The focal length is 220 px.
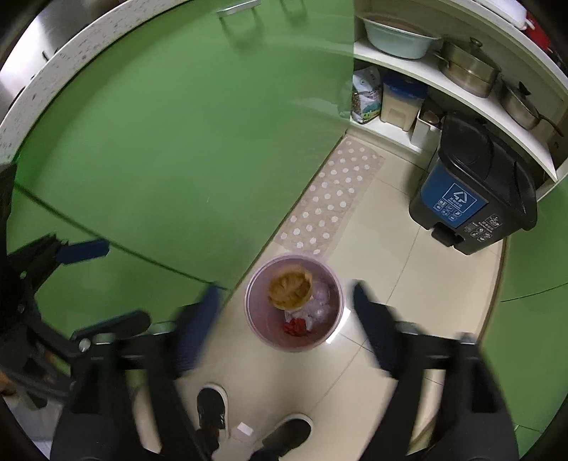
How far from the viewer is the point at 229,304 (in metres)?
0.73

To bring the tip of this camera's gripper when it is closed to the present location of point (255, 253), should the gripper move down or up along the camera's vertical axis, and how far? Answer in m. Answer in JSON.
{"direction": "down", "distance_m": 0.041}

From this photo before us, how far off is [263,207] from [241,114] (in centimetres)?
29.2

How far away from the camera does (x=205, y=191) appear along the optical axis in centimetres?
36.3

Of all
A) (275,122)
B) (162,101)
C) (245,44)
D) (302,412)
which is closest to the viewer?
(162,101)

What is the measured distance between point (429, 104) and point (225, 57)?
0.82 m

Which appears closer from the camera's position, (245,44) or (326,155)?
(245,44)

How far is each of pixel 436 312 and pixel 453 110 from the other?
78.6 cm

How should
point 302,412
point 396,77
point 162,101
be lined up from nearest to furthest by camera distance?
point 162,101, point 302,412, point 396,77

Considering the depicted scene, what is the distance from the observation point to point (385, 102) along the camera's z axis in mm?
715

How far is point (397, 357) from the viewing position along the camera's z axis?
7.2 centimetres

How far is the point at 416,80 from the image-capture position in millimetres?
614

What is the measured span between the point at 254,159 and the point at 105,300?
15.51 inches

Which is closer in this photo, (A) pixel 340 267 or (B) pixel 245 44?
(B) pixel 245 44

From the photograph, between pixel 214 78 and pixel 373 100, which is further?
pixel 373 100

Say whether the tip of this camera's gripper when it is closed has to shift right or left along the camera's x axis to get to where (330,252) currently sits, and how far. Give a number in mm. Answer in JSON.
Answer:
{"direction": "right", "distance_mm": 160}

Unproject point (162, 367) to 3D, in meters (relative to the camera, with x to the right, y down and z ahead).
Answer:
(-0.046, 0.053, 0.061)

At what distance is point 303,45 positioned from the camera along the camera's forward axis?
33.6 cm

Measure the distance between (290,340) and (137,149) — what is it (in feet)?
1.57

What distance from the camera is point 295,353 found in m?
0.63

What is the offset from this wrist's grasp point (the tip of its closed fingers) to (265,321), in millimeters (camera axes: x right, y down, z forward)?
(-47, 185, 367)

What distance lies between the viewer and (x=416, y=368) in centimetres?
6.0

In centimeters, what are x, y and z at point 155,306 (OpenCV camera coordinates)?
(-26.4, 15.8, 37.3)

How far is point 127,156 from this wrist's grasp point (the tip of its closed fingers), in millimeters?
233

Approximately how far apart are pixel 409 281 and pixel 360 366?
1.104 feet

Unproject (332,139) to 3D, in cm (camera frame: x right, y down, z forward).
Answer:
(19.0, -35.2, 78.6)

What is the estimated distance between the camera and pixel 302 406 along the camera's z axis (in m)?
0.56
